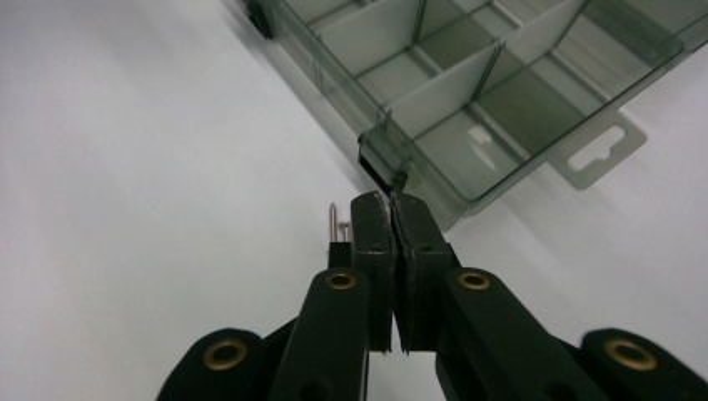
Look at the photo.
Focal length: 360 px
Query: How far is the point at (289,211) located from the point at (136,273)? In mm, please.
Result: 70
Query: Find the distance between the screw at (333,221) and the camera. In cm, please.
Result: 16.3
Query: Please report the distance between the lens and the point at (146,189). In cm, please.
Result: 17.0
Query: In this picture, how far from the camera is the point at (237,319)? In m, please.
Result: 0.149
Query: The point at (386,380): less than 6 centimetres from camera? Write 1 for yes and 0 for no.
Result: 0
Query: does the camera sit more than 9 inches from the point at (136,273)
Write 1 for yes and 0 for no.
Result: 0
